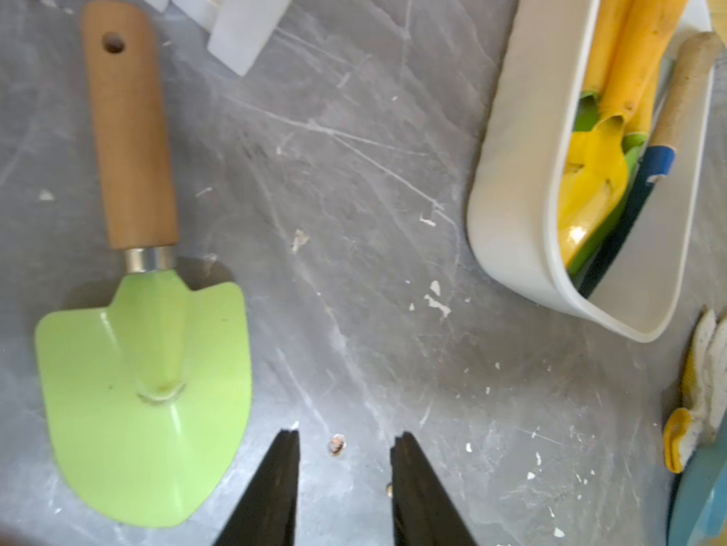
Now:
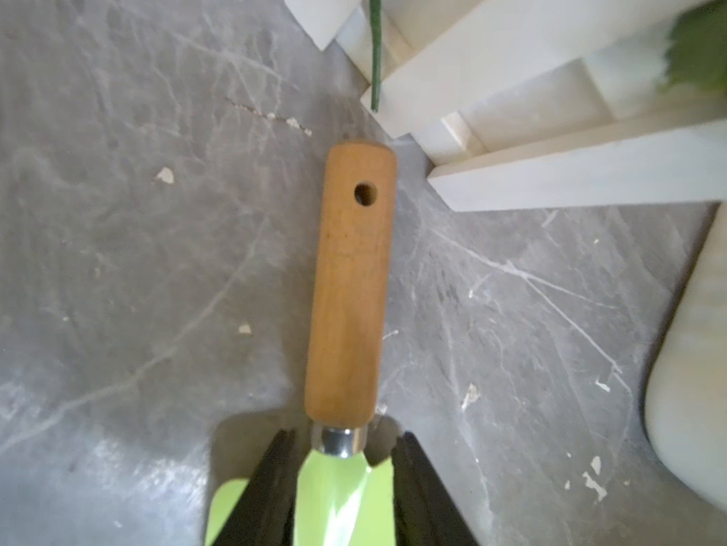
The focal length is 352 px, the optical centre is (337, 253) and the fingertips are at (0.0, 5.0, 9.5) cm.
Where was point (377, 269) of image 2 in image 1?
[141, 108]
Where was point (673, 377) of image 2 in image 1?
[480, 201]
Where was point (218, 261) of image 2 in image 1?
out of view
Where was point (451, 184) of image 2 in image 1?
[218, 43]
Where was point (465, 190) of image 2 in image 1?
[229, 44]
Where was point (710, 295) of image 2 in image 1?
[499, 125]
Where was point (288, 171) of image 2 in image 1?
[56, 48]
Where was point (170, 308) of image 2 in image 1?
out of view
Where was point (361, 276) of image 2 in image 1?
[126, 115]
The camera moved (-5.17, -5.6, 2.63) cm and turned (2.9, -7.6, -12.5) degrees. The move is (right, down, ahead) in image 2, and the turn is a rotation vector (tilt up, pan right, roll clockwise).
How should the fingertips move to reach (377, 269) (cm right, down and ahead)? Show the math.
Same point in image 1: (141, 108)
Lens distortion: small
With the camera's turn undone = (141, 108) rotated by (-2.9, 7.6, 12.5) degrees = (232, 105)
Disparity in y = 105 − 269 = -164 px
Pixels from centre = 105 − 253 = -148 px
Depth = (focal length × move down − pixels from centre × move ahead) / disparity = (352 × (-5.6) − (-148) × 2.63) / (-164) = (-1971.2 − (-389.24)) / (-164) = -1581.96 / (-164) = 9.6 cm
Right of the camera = (x − centre x) × depth / focal length = (377 − 337) × 9.6 / 352 = 1.1 cm
Down from the camera = (y − centre y) × depth / focal length = (269 − 253) × 9.6 / 352 = 0.4 cm
Offset = (right, down, depth) − fingertips = (1.1, 0.4, 9.6) − (0.0, 5.0, 9.5) = (1.1, -4.6, 0.1) cm
Between the fingers? no
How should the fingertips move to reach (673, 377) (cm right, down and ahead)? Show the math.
Same point in image 1: (480, 201)
Lens distortion: small
With the camera's turn undone = (480, 201) rotated by (-2.9, 7.6, 12.5) degrees = (543, 255)
Disparity in x = 543 − 673 = -130 px
Pixels from centre = 543 − 337 = 206 px
Depth = (focal length × move right − pixels from centre × move ahead) / disparity = (352 × (-5.17) − 206 × 2.63) / (-130) = (-1819.84 − 541.78) / (-130) = -2361.62 / (-130) = 18.2 cm
Right of the camera ≈ 17.5 cm
Down from the camera ≈ 6.0 cm
Offset = (right, down, depth) − fingertips = (17.5, 6.0, 18.2) − (0.0, 5.0, 9.5) = (17.5, 1.0, 8.7) cm
Between the fingers? no
